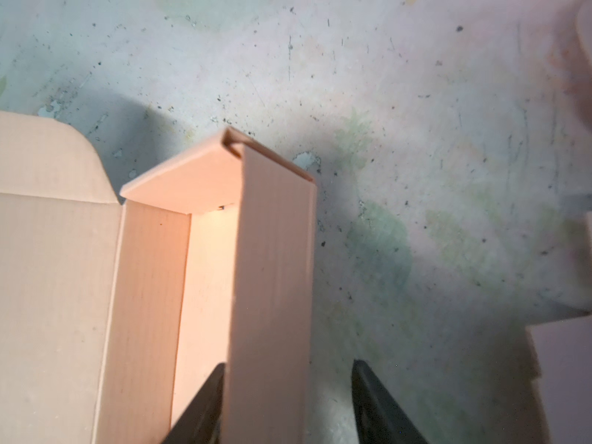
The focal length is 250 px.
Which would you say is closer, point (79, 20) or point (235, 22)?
point (235, 22)

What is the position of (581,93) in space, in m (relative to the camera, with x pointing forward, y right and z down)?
(0.124, 0.133, -0.056)

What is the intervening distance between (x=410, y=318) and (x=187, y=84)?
0.204 meters

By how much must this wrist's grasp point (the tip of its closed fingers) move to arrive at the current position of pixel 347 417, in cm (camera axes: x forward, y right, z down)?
(3.0, 3.0, 3.7)

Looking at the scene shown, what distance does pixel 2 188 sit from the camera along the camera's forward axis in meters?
0.123

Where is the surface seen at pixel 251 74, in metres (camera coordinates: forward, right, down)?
(0.173, -0.030, -0.093)

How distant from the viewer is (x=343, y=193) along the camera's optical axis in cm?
14.3

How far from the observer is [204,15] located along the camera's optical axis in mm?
193

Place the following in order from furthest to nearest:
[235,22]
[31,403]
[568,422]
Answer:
1. [235,22]
2. [31,403]
3. [568,422]

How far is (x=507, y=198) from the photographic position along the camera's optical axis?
0.124 metres

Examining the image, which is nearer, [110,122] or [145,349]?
[145,349]

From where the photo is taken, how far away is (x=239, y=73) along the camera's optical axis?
175 millimetres

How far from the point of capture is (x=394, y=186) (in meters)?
0.137

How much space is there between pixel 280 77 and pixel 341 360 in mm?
163

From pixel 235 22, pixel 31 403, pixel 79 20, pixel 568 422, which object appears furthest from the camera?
pixel 79 20

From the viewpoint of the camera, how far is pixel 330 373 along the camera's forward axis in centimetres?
12.8

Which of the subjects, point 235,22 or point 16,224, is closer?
point 16,224

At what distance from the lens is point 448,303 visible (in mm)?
121

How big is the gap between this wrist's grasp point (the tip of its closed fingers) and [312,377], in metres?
0.046

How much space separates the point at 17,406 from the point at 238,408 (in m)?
0.138

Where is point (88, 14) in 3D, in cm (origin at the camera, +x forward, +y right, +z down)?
(22.9, -18.8, -17.6)

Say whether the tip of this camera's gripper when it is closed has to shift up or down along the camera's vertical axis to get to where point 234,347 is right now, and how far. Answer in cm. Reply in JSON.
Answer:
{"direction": "up", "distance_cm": 2.3}

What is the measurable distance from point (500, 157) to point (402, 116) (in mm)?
50

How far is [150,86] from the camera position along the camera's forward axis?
0.638 feet

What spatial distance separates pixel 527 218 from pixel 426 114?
0.067 meters

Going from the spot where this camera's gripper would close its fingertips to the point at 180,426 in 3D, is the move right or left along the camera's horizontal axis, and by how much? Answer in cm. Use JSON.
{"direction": "left", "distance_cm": 2.6}
